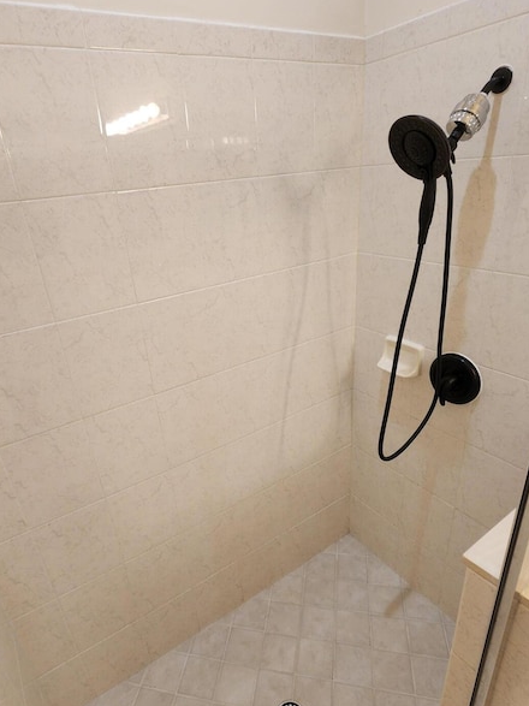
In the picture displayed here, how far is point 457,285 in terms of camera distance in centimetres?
121

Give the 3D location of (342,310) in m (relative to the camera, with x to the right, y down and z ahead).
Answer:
(0.26, -0.14, 1.50)

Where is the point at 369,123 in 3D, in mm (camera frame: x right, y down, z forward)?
(304, -670, 1302)

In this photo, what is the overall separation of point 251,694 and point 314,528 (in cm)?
62

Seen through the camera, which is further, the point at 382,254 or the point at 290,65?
the point at 382,254

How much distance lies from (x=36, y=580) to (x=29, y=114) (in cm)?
114

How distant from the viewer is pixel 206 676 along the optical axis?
1.45 meters

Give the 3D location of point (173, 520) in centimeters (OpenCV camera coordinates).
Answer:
(-29, 54, 136)

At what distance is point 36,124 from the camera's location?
0.86 meters

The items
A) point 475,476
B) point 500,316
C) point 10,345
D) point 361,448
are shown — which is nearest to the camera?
point 10,345

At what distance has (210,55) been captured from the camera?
102 cm

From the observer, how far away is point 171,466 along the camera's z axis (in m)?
1.30

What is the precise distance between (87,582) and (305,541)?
2.96ft

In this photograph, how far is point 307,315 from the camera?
4.65 feet

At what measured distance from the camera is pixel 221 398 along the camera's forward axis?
1329 millimetres

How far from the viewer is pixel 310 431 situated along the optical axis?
1.61 meters

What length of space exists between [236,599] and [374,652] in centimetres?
52

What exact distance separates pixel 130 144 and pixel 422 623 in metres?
1.82

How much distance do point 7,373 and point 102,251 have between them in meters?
0.35

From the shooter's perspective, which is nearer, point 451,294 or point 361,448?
point 451,294

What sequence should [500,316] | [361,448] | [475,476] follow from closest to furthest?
[500,316], [475,476], [361,448]

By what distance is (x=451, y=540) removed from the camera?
4.89ft

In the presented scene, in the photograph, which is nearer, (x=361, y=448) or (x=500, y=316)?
(x=500, y=316)
